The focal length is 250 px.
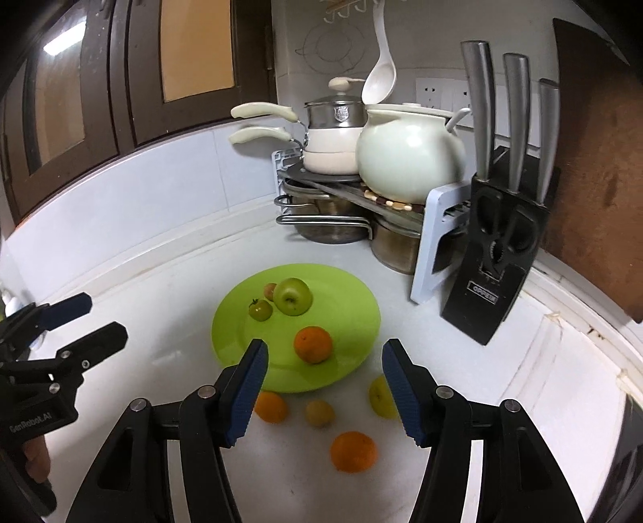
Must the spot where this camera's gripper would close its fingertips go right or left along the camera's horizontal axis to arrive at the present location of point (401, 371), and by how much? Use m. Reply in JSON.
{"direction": "right", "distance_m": 0.029}

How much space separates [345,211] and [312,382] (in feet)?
0.990

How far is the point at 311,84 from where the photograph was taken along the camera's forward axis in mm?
437

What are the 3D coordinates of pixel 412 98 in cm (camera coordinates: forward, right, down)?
(38.0, 17.5, -35.6)

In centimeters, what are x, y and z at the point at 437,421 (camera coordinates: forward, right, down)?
(6.4, 3.6, 4.7)

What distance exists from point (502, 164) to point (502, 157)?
3.2 centimetres

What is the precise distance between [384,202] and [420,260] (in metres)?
0.093

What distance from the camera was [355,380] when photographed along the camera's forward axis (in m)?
0.257

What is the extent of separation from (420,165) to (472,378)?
25.7 centimetres

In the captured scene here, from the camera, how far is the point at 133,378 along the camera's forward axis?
0.810 feet

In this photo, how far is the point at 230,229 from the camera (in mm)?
539

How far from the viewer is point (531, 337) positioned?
266mm

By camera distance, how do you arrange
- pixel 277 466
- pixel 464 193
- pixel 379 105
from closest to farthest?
pixel 277 466
pixel 379 105
pixel 464 193

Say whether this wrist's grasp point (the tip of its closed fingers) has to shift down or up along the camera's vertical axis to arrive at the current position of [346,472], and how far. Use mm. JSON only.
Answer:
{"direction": "down", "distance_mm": 132}

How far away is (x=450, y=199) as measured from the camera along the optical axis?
24.6 cm

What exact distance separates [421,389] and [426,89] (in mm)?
509

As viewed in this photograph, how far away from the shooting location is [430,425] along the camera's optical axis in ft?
0.206

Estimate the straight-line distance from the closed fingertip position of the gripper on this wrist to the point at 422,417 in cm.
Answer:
7.1

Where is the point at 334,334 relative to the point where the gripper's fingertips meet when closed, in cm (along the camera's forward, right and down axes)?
(17.4, 1.1, 3.6)

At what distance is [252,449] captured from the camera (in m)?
0.194

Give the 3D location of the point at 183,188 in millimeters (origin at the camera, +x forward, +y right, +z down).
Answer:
(441, -300, -185)

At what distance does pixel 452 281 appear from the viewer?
0.378m

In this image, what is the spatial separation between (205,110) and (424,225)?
52.8 cm

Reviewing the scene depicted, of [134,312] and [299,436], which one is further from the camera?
[134,312]

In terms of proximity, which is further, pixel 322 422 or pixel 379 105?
pixel 379 105

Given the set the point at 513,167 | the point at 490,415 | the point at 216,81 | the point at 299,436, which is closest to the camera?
the point at 490,415

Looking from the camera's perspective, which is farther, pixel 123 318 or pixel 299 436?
pixel 123 318
